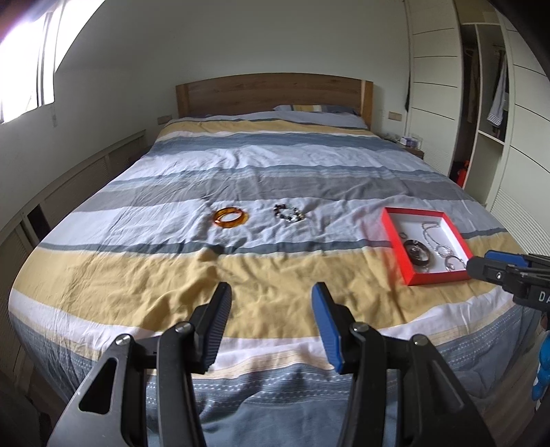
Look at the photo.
Q1. From this vantage point, how far off is point (372, 140)?
A1. about 121 centimeters

Q2. Please verify whether the lens is less than 77 centimeters from point (363, 113).
A2. no

Q3. Find the real distance, not the image one, between point (372, 140) and point (363, 113).
A3. about 73 centimeters

Q4. distance from camera to point (415, 327)?
A4. about 24 centimeters

Q5. Is point (397, 104) or is point (350, 326) the farther one from the camera?
A5. point (397, 104)

